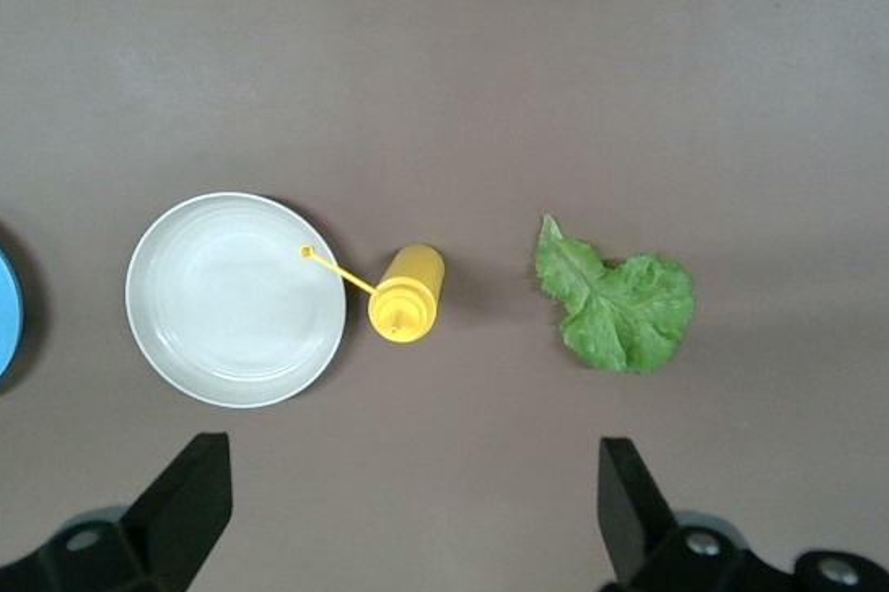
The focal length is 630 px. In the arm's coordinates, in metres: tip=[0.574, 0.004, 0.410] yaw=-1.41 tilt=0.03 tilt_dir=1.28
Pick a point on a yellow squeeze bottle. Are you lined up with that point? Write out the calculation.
Yellow squeeze bottle: at (406, 293)
Where the gripper would land: (459, 243)
Offset right in the image ≈ -0.033 m
Offset up in the image ≈ -0.015 m
Image right, in the arm's axes = (cos(yaw), sin(yaw)) = (cos(-1.41), sin(-1.41)) = (0.160, -0.987)
Image up, in the arm's axes = (-sin(yaw), cos(yaw)) = (0.987, 0.160)
Move = offset right * image right + offset up * image up = -0.033 * (0.160, -0.987) + (-0.015) * (0.987, 0.160) = (-0.020, 0.030) m
New position = tip + move = (0.574, 0.004) + (-0.020, 0.030) = (0.554, 0.034) m
Distance to move = sqrt((-0.020)^2 + 0.030^2) = 0.036 m
Lined up (within 0.02 m)? 0.036 >= 0.02, so no
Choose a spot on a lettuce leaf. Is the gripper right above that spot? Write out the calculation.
Lettuce leaf: at (621, 304)
Where the gripper would land: (459, 243)
Offset right in the image ≈ 0.145 m
Offset up in the image ≈ -0.057 m
Image right, in the arm's axes = (cos(yaw), sin(yaw)) = (cos(-1.41), sin(-1.41)) = (0.160, -0.987)
Image up, in the arm's axes = (-sin(yaw), cos(yaw)) = (0.987, 0.160)
Move = offset right * image right + offset up * image up = 0.145 * (0.160, -0.987) + (-0.057) * (0.987, 0.160) = (-0.033, -0.152) m
New position = tip + move = (0.574, 0.004) + (-0.033, -0.152) = (0.541, -0.148) m
Distance to move = sqrt((-0.033)^2 + (-0.152)^2) = 0.156 m
Lined up (within 0.02 m)? 0.156 >= 0.02, so no
